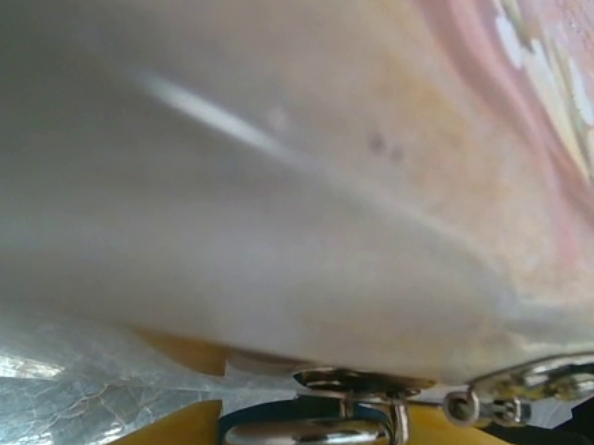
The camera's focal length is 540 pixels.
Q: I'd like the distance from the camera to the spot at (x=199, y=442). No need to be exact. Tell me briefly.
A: 0.07 meters from the camera.
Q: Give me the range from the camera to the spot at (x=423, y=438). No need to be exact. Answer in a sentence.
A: It's about 0.08 meters away.
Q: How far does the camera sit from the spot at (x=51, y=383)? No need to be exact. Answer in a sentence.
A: It's 0.15 meters away.
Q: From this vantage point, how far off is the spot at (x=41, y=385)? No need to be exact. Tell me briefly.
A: Somewhere near 0.15 meters.
